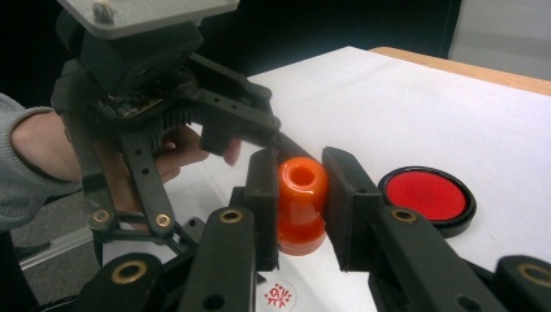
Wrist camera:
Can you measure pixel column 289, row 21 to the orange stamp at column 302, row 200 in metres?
about 0.824 metres
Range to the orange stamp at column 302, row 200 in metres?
about 0.089 metres
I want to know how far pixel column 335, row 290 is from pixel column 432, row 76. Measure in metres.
about 0.379 metres
